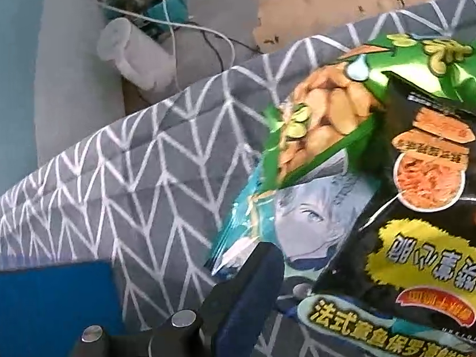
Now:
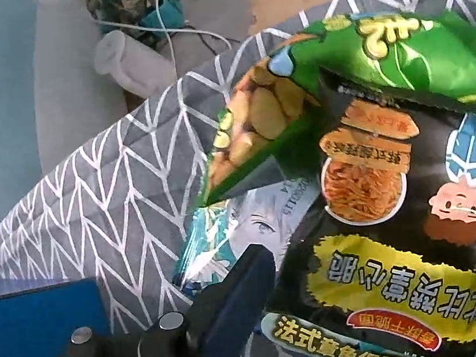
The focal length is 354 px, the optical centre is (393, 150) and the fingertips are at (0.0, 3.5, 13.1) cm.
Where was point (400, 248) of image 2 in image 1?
[452, 234]
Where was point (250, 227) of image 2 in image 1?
[299, 215]
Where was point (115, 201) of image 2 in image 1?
[144, 183]
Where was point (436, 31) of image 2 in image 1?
out of view
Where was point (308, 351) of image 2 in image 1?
[341, 334]
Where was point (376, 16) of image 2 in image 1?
[435, 39]
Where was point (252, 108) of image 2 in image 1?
[330, 105]
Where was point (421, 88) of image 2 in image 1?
[471, 103]
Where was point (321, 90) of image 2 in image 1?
[391, 96]
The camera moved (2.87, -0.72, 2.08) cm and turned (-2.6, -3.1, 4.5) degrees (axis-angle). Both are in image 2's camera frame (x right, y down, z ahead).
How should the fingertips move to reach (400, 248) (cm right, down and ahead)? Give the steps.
Same point in image 1: (452, 234)
Lens distortion: small
With the camera's turn undone = (452, 234) rotated by (2.6, 3.1, -4.5) degrees = (477, 212)
Disparity in x = 477 - 400 = 77 px
Pixels from centre = 477 - 393 = 84 px
Depth = (focal length * move right - pixels from centre * move ahead) / disparity = (354 * 2.87 - 84 * 2.08) / 77 = (1015.98 - 174.72) / 77 = 841.26 / 77 = 10.9 cm
Right of the camera = (x - centre x) * depth / focal length = (400 - 393) * 10.9 / 354 = 0.2 cm
Down from the camera = (y - centre y) * depth / focal length = (248 - 150) * 10.9 / 354 = 3.0 cm
From the fingertips = (right, down, depth) - fingertips = (0.2, 3.0, 10.9) - (0.0, 3.5, 13.1) = (0.2, -0.5, -2.2) cm
Between the fingers? yes
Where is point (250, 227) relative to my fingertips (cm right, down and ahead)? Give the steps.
Same point in image 1: (299, 215)
Lens distortion: too large to triangulate
Estimated depth ≈ 14.2 cm
Right of the camera ≈ -6.2 cm
Down from the camera ≈ 3.4 cm
From the fingertips = (right, down, depth) - fingertips = (-6.2, 3.4, 14.2) - (0.0, 3.5, 13.1) = (-6.2, -0.1, 1.1) cm
Between the fingers? no
